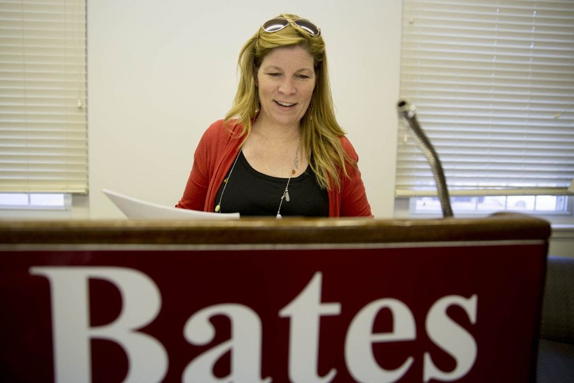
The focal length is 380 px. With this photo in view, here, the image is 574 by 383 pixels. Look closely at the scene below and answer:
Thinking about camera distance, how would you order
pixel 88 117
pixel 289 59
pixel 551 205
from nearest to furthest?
pixel 289 59 < pixel 88 117 < pixel 551 205

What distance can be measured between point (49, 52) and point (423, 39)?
7.38 feet

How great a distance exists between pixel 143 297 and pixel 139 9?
211 cm

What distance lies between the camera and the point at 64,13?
6.98ft

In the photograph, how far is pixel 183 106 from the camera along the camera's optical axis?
2227 millimetres

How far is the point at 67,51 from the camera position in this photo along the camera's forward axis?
2164 millimetres

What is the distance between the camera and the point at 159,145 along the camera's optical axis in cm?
224

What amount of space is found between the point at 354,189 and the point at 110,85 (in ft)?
5.21

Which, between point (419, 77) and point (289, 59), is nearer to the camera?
point (289, 59)

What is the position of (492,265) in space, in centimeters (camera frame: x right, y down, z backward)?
(31, 11, -56)

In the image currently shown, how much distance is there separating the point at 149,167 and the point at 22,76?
886mm

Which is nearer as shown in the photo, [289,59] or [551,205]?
[289,59]

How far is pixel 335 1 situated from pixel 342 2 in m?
0.04

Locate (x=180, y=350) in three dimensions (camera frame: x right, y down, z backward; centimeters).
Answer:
(-14, 21, -50)

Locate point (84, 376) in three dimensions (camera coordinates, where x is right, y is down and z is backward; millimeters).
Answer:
(-269, 245, -498)

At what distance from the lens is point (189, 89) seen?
2219 mm

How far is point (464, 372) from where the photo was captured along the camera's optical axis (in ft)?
1.86

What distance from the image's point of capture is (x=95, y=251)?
0.48 metres

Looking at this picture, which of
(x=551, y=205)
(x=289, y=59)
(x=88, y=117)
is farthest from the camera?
(x=551, y=205)

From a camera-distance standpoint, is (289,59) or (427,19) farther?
(427,19)

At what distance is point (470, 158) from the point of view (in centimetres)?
253

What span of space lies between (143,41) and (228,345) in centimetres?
210

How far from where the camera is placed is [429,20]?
236 cm
